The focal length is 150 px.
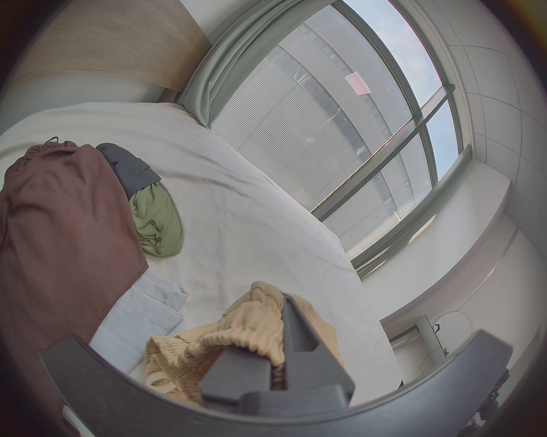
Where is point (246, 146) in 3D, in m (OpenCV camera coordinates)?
(-0.216, -0.591, 1.128)

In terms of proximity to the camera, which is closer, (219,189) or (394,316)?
(219,189)

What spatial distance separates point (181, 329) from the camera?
0.508 feet

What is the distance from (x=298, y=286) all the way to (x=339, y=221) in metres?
1.334

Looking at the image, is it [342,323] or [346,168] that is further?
[346,168]

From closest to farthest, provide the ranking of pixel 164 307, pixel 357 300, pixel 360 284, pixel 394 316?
pixel 164 307, pixel 357 300, pixel 360 284, pixel 394 316

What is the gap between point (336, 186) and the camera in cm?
144.5

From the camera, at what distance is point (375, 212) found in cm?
156.6

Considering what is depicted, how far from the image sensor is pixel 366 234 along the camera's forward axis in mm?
1751

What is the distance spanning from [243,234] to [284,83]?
119.3cm

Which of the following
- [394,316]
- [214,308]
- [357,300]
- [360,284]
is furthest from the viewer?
[394,316]

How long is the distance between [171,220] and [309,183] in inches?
51.91

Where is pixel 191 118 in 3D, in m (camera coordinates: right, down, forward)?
(-0.515, -0.636, 0.750)

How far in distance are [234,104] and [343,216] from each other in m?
1.486

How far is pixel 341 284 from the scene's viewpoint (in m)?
0.698

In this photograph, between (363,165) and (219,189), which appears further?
(363,165)

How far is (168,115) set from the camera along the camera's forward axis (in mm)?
534

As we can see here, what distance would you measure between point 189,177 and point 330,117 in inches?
48.58

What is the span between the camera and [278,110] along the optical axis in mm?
1001

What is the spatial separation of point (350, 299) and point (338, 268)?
0.229 meters

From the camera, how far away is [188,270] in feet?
0.751

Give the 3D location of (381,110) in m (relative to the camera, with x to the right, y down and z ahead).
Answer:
(1.041, -1.042, 1.008)

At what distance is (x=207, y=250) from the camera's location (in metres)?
0.289
